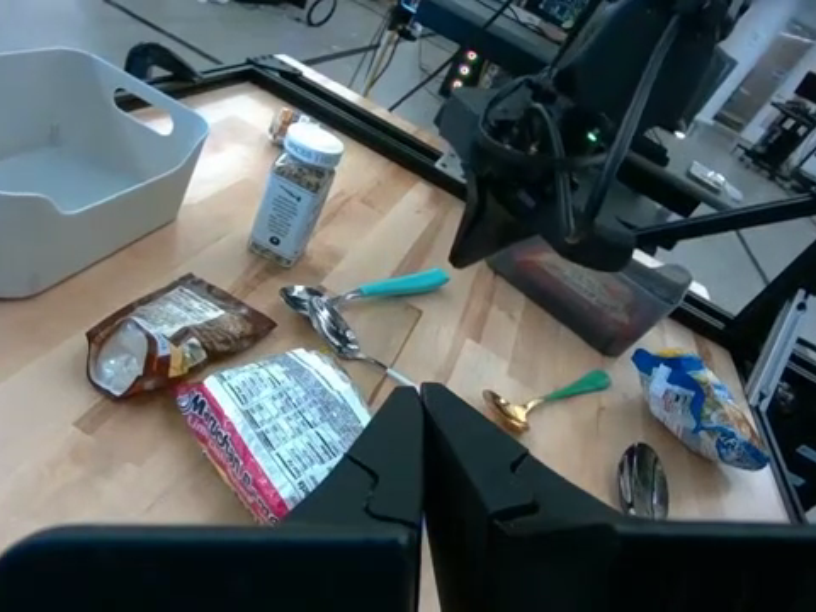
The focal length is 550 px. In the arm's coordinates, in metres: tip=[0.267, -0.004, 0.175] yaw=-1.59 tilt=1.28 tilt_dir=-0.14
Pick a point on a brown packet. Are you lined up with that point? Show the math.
Brown packet: pixel (172, 332)
Where the gripper would land, going straight down: below the image
Offset right in the image: about -0.069 m
Offset up in the image: about 0.182 m
Image right, in the arm's axes = (cos(yaw), sin(yaw)) = (cos(-1.59), sin(-1.59)) = (-0.019, -1.000)
Image up, in the arm's axes = (-sin(yaw), cos(yaw)) = (1.000, -0.019)
Move = offset right * image right + offset up * image up = -0.069 * (-0.019, -1.000) + 0.182 * (1.000, -0.019) = (0.183, 0.066) m
Target = tip + move = (0.267, -0.004) + (0.183, 0.066) = (0.450, 0.062) m
Length of the move = sqrt(0.183^2 + 0.066^2) = 0.195 m
Lined up (within 0.02 m)? 0.195 >= 0.02, so no
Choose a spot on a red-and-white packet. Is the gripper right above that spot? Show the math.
Red-and-white packet: pixel (276, 424)
Where the gripper would land, going straight down: below the image
Offset right in the image: about -0.001 m
Offset up in the image: about 0.106 m
Image right, in the arm's axes = (cos(yaw), sin(yaw)) = (cos(-1.59), sin(-1.59)) = (-0.019, -1.000)
Image up, in the arm's axes = (-sin(yaw), cos(yaw)) = (1.000, -0.019)
Move = offset right * image right + offset up * image up = -0.001 * (-0.019, -1.000) + 0.106 * (1.000, -0.019) = (0.106, -0.001) m
Target = tip + move = (0.267, -0.004) + (0.106, -0.001) = (0.373, -0.005) m
Length of the move = sqrt(0.106^2 + (-0.001)^2) = 0.106 m
Lined up (within 0.02 m)? 0.106 >= 0.02, so no
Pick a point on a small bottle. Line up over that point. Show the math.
Small bottle: pixel (296, 192)
Where the gripper would land, going straight down: below the image
Offset right in the image: about -0.019 m
Offset up in the image: about 0.311 m
Image right, in the arm's axes = (cos(yaw), sin(yaw)) = (cos(-1.59), sin(-1.59)) = (-0.019, -1.000)
Image up, in the arm's axes = (-sin(yaw), cos(yaw)) = (1.000, -0.019)
Move = offset right * image right + offset up * image up = -0.019 * (-0.019, -1.000) + 0.311 * (1.000, -0.019) = (0.311, 0.013) m
Target = tip + move = (0.267, -0.004) + (0.311, 0.013) = (0.578, 0.009) m
Length of the move = sqrt(0.311^2 + 0.013^2) = 0.311 m
Lined up to begin with (within 0.02 m)? 0.311 >= 0.02, so no
